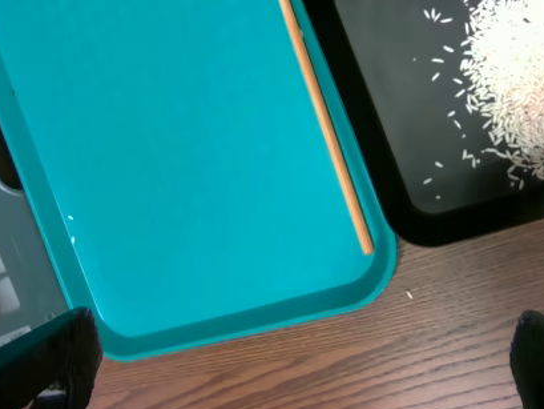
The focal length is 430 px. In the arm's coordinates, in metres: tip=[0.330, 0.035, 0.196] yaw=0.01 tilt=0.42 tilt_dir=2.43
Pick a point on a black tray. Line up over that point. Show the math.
Black tray: pixel (408, 137)
Spot straight below the gripper: (403, 182)
Error right in the picture ≈ 0.002 m
Error up in the picture ≈ 0.029 m
Picture right, in the arm's axes = (cos(yaw), sin(yaw)) = (cos(0.01), sin(0.01)) = (1.000, 0.010)
Picture up, in the arm's axes = (-sin(yaw), cos(yaw)) = (-0.010, 1.000)
Move = error right × picture right + error up × picture up = 0.002 × (1.000, 0.010) + 0.029 × (-0.010, 1.000) = (0.002, 0.029) m
Goal = tip + move = (0.330, 0.035) + (0.002, 0.029) = (0.332, 0.064) m
Distance to move = √(0.002² + 0.029²) = 0.029 m
Already lined up (within 0.02 m)? 0.029 ≥ 0.02, so no
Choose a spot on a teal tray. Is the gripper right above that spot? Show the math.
Teal tray: pixel (125, 29)
Spot straight below the gripper: (403, 182)
Error right in the picture ≈ -0.220 m
Error up in the picture ≈ 0.108 m
Picture right, in the arm's axes = (cos(yaw), sin(yaw)) = (cos(0.01), sin(0.01)) = (1.000, 0.010)
Picture up, in the arm's axes = (-sin(yaw), cos(yaw)) = (-0.010, 1.000)
Move = error right × picture right + error up × picture up = -0.220 × (1.000, 0.010) + 0.108 × (-0.010, 1.000) = (-0.221, 0.106) m
Goal = tip + move = (0.330, 0.035) + (-0.221, 0.106) = (0.109, 0.141) m
Distance to move = √((-0.221)² + 0.106²) = 0.245 m
Lined up (within 0.02 m)? 0.245 ≥ 0.02, so no
